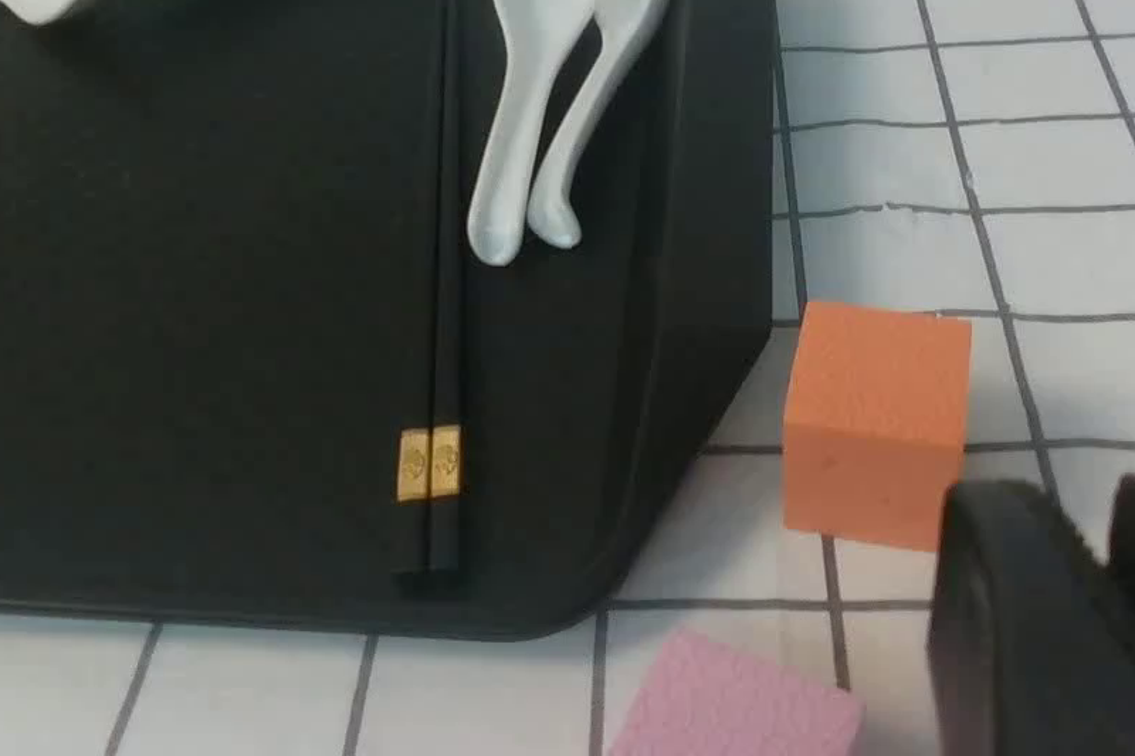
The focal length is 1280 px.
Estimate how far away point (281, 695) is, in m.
0.270
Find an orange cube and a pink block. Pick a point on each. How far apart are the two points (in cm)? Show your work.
Orange cube: at (876, 416), depth ≈ 26.1 cm
Pink block: at (724, 715), depth ≈ 21.8 cm
Gap across the image ≈ 5.8 cm
Depth gap = 26.1 − 21.8 = 4.3 cm
Straight-line distance = √(gap across the image² + depth gap²) = √(5.8² + 4.3²) = 7.2 cm
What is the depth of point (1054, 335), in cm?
31.9
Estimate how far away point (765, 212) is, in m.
0.319
